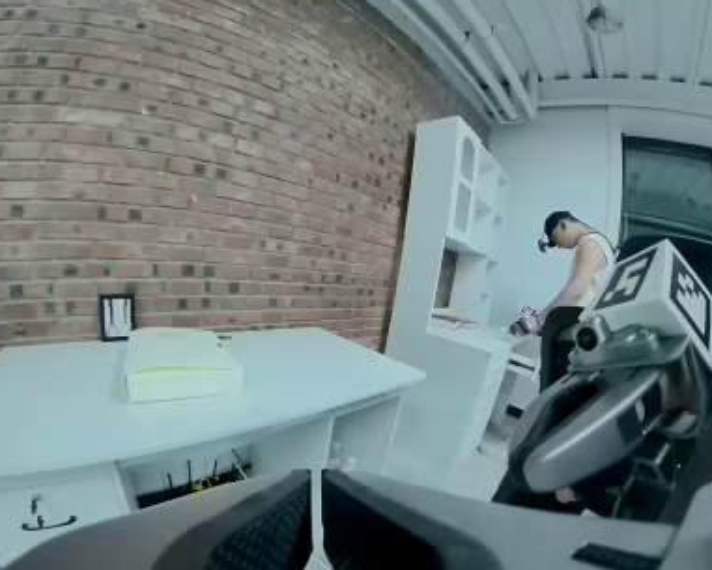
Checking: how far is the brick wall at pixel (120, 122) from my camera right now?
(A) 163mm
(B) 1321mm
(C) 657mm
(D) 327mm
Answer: C
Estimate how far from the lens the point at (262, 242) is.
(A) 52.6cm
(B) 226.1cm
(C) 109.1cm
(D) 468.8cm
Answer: C
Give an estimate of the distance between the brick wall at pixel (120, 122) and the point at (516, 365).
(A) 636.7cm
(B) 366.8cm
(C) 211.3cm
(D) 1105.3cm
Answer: C
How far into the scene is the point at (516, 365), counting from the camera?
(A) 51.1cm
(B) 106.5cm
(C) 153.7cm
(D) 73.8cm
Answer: C
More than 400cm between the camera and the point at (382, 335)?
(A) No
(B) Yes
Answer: A
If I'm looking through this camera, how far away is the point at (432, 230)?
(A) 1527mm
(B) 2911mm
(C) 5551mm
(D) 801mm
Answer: A
